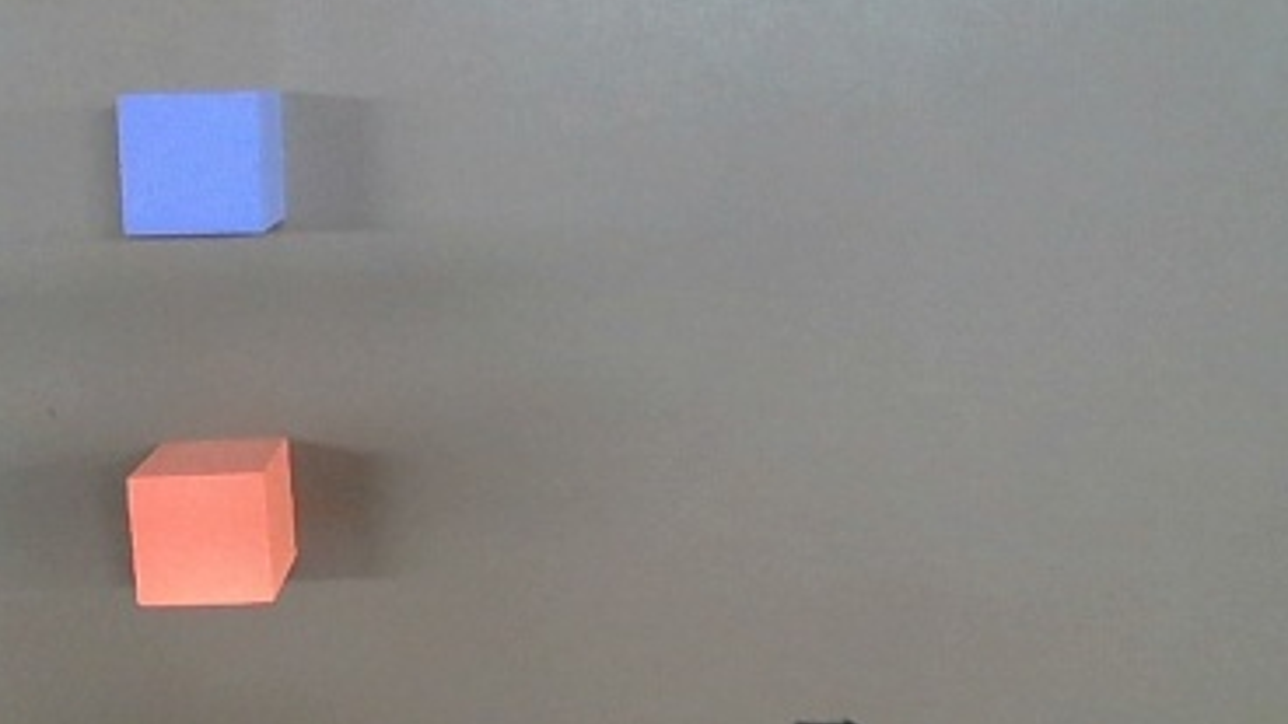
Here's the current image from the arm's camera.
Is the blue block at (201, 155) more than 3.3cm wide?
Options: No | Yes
Yes
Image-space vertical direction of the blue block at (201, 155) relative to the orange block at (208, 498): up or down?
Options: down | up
up
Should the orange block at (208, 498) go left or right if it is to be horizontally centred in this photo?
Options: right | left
right
